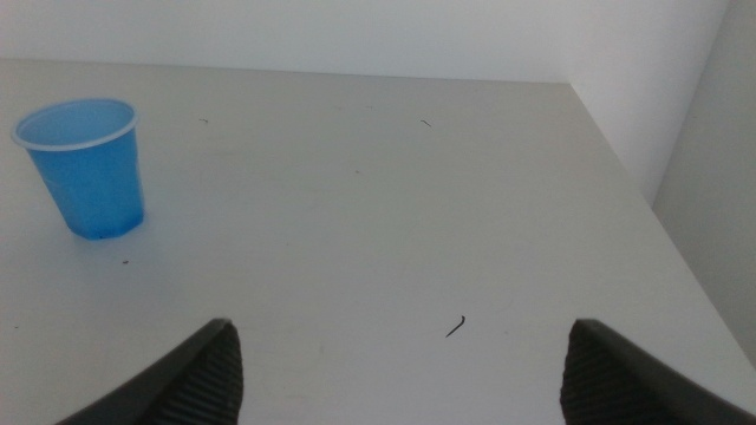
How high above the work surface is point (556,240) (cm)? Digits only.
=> 0.0
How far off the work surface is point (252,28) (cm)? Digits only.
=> 4.5
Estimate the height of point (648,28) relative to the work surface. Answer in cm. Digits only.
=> 6.7
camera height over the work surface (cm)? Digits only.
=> 23.6
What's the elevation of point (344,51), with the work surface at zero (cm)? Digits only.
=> 2.4
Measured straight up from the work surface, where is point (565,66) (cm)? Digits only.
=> 1.9
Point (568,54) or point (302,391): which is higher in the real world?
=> point (568,54)
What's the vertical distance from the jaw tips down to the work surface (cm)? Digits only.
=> 14.1
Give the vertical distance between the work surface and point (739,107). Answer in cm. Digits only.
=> 1.8
